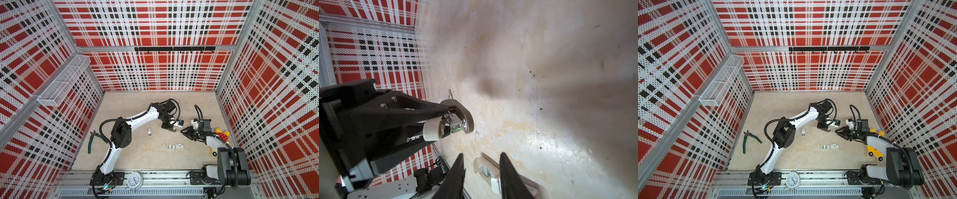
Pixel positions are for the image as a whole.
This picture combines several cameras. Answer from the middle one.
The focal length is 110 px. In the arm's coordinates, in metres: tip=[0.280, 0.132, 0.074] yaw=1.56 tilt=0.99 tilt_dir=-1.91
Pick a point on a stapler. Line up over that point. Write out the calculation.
Stapler: pixel (457, 120)
Spot straight below the gripper: (526, 135)
Offset right in the picture ≈ -0.053 m
Offset up in the picture ≈ 0.015 m
Picture right, in the arm's axes = (cos(yaw), sin(yaw)) = (cos(1.56), sin(1.56)) = (0.011, 1.000)
Picture up, in the arm's axes = (-sin(yaw), cos(yaw)) = (-1.000, 0.011)
Move = offset right × picture right + offset up × picture up = -0.053 × (0.011, 1.000) + 0.015 × (-1.000, 0.011) = (-0.016, -0.053) m
Goal = tip + move = (0.280, 0.132) + (-0.016, -0.053) = (0.264, 0.079) m
Distance to move = √((-0.016)² + (-0.053)²) = 0.055 m
Lined up before the move (within 0.02 m)? 0.055 ≥ 0.02, so no
